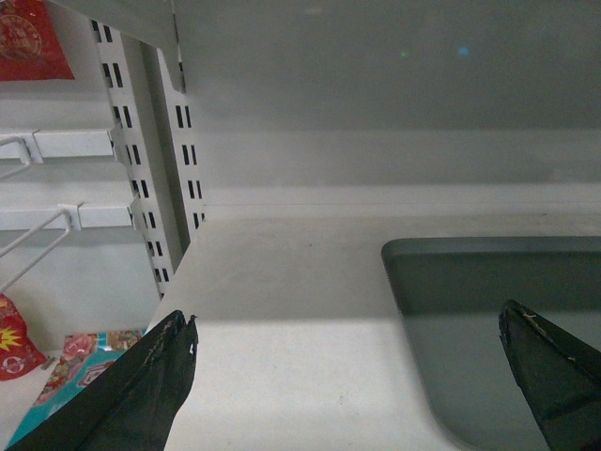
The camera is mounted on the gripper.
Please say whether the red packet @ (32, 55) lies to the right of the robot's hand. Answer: nope
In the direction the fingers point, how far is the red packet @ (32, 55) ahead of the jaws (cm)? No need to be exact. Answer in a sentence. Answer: For the fingertips to be even with the red packet @ (32, 55), the arm must advance 34 cm.
